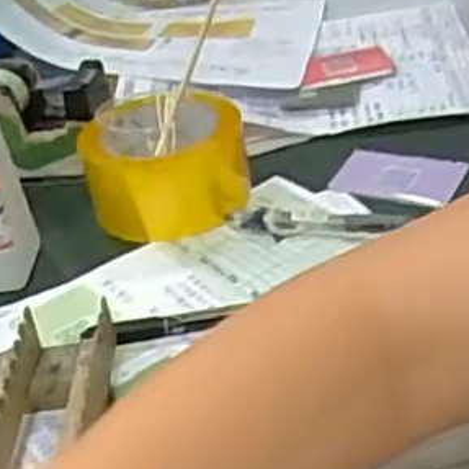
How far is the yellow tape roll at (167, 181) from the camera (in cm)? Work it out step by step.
Opposite edges: (83, 167), (248, 167)
Actual size ~ 11.2 cm
Apparent size = 248 - 83 = 165 px
Focal length ~ 980 px
Depth = focal length * actual size / apparent size = 980 * 11.2 / 165 = 66.5 cm
